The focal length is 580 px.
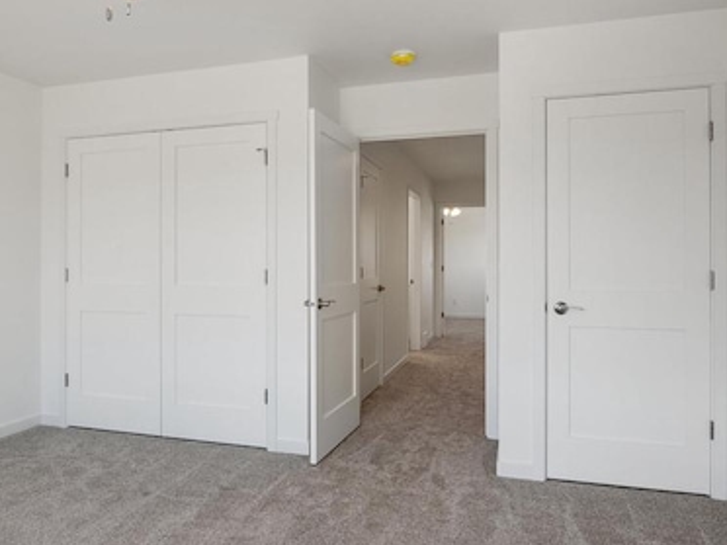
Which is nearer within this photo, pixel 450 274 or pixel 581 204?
pixel 581 204

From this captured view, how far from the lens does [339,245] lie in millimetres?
3665

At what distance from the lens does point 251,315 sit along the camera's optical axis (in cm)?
356

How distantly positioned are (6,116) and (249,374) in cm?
233

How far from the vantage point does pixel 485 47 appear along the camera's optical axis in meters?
3.38

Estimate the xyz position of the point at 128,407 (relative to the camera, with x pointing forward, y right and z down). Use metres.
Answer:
(3.73, -1.60, 0.92)

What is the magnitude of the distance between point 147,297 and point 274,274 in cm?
92

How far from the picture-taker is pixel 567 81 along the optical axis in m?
3.14

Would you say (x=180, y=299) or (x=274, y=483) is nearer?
(x=274, y=483)

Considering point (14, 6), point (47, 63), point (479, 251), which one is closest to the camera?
point (14, 6)

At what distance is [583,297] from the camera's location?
10.2ft

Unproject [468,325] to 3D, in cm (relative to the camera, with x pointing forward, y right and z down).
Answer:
(1114, 190, 101)

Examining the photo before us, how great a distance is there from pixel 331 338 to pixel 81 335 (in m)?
1.80

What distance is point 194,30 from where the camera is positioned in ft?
9.87

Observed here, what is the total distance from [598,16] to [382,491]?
2.58 meters

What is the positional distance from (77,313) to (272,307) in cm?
147

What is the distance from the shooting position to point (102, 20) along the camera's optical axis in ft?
9.37

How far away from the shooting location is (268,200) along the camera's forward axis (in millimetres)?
3532

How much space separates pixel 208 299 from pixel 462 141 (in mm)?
3573

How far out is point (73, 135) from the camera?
3818 mm

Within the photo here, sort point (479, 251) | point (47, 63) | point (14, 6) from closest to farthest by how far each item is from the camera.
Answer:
point (14, 6), point (47, 63), point (479, 251)

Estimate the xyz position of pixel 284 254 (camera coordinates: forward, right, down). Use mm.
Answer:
(3522, -499, -104)

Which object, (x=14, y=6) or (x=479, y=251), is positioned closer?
(x=14, y=6)
